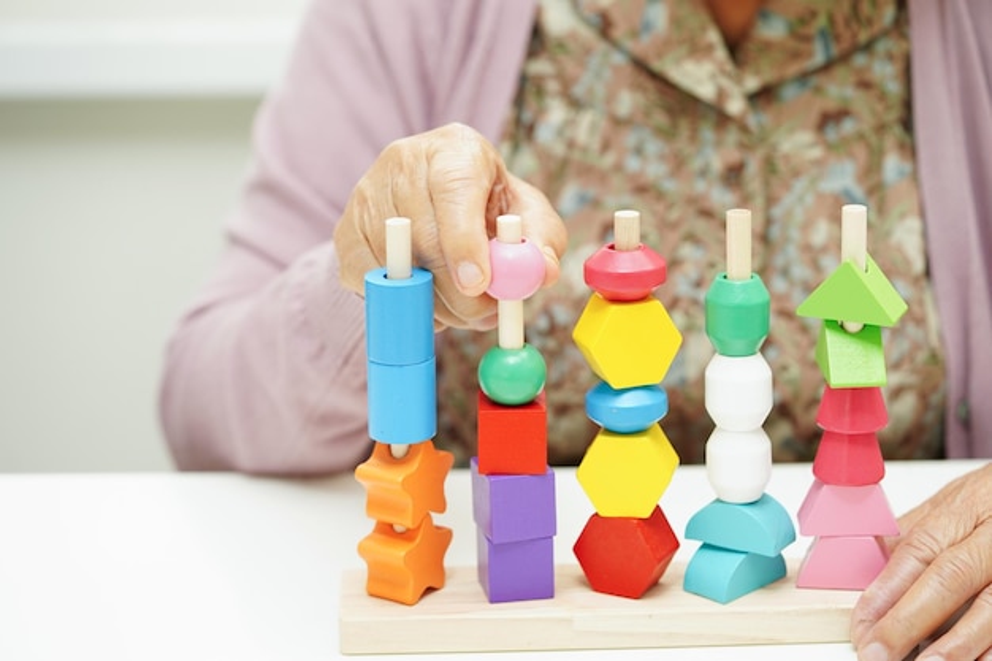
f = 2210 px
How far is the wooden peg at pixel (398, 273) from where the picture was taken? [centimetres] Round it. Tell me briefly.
Roughly 91 cm.

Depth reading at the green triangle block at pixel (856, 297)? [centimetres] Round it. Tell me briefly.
It's 91 cm away.

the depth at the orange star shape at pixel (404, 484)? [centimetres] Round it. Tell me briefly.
The depth is 93 cm.

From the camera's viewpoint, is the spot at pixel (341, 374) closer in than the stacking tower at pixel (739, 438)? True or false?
False.

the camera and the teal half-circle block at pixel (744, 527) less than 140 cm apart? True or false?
True.

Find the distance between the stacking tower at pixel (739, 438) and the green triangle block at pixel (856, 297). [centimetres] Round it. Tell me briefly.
About 8 cm, straight-line.

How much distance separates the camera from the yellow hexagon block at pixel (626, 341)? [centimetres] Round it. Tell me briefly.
92 cm, roughly.

